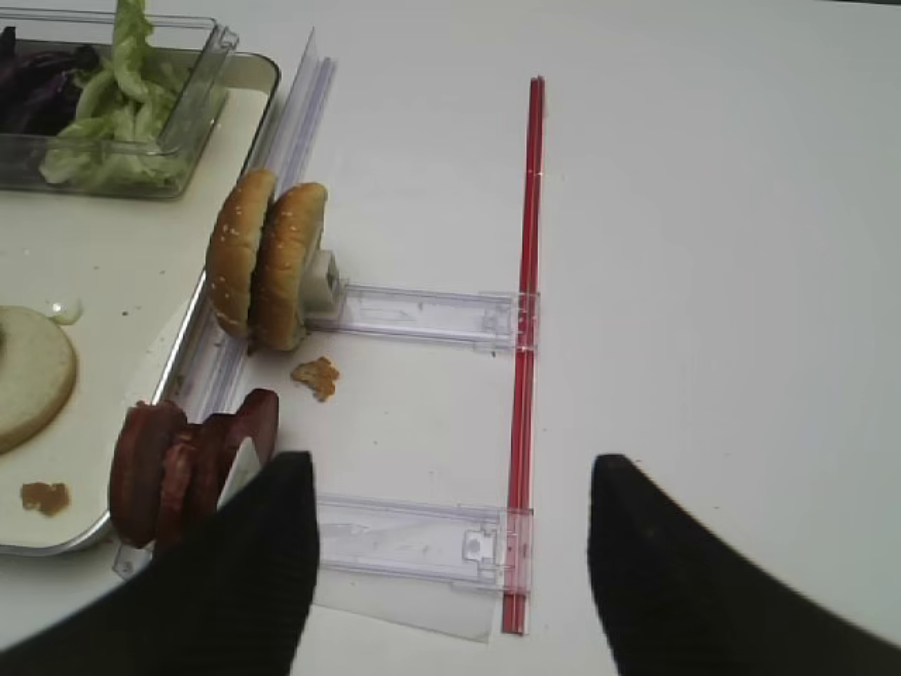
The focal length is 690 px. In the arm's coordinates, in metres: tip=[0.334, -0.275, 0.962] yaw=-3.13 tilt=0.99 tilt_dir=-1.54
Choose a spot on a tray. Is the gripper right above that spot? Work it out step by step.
Tray: pixel (123, 257)
Going straight down, the gripper lands: below the picture
Error right in the picture ≈ -0.205 m
Error up in the picture ≈ 0.230 m
Picture right, in the arm's axes = (cos(yaw), sin(yaw)) = (cos(-3.13), sin(-3.13)) = (-1.000, -0.012)
Picture up, in the arm's axes = (-sin(yaw), cos(yaw)) = (0.012, -1.000)
Move = error right × picture right + error up × picture up = -0.205 × (-1.000, -0.012) + 0.230 × (0.012, -1.000) = (0.208, -0.228) m
Goal = tip + move = (0.334, -0.275) + (0.208, -0.228) = (0.542, -0.503) m
Length of the move = √(0.208² + (-0.228)²) = 0.309 m
Lined up (within 0.02 m)? 0.309 ≥ 0.02, so no
